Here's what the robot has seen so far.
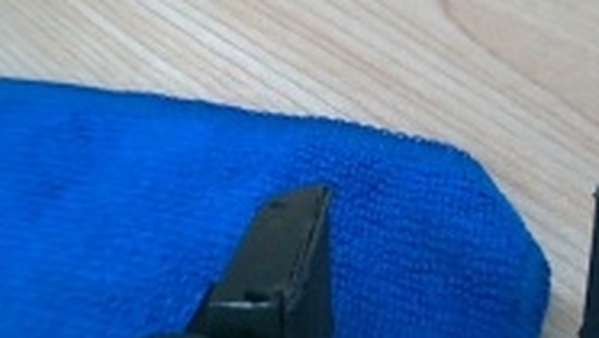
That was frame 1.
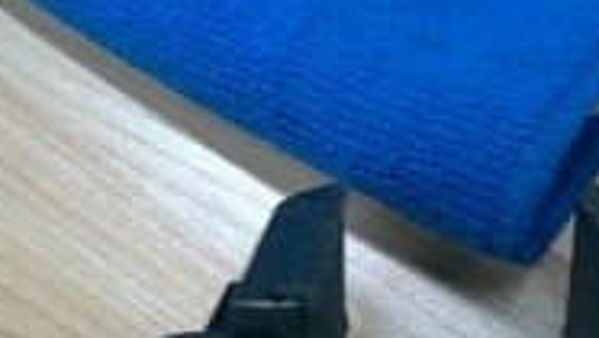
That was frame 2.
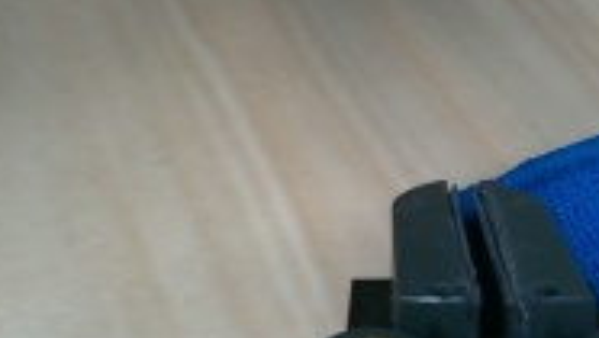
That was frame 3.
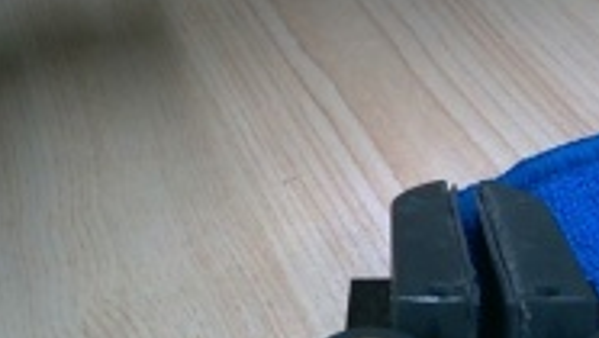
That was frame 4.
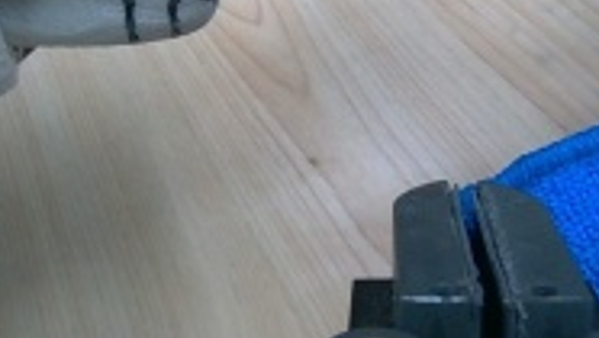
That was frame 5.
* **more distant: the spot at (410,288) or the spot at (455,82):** spot at (455,82)
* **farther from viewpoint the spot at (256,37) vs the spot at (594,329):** spot at (256,37)
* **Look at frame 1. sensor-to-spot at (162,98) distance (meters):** 0.154
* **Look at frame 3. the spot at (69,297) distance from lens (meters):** 0.140
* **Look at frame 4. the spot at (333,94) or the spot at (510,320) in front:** spot at (510,320)
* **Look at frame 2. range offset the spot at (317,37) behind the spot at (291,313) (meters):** 0.054
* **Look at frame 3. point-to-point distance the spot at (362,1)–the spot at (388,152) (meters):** 0.045
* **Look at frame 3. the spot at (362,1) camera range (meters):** 0.170
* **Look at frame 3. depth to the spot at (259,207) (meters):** 0.143
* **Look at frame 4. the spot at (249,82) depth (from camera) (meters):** 0.170
